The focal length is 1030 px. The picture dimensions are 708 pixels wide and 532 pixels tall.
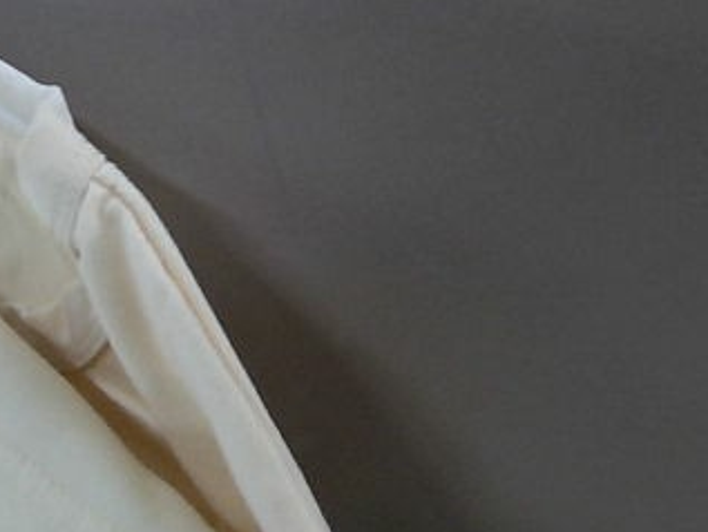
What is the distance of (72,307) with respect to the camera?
218 mm

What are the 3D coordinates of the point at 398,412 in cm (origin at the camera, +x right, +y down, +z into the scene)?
(1.1, 3.7, 26.8)

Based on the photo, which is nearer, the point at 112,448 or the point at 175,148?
the point at 112,448

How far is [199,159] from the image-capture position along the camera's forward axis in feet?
0.901

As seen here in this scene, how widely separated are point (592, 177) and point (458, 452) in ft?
0.248

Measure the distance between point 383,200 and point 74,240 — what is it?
0.089 meters

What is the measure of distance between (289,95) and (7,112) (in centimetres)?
7.8

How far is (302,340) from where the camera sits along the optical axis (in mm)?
272

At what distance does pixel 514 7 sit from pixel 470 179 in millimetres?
44

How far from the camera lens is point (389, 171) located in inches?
10.44

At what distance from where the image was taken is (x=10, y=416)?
207mm

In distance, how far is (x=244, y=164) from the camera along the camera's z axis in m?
0.272

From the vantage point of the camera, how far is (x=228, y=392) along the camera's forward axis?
7.43 inches

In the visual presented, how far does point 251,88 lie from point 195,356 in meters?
0.101

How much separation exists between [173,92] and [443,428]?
0.113 m

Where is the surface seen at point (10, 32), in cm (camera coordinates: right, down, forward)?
(-9.8, -6.6, 28.4)

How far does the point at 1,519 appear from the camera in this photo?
205 mm

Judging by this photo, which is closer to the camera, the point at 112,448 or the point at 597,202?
the point at 112,448

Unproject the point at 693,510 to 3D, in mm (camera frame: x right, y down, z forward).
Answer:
(79, 57, 256)

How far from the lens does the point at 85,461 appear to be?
20.1 cm
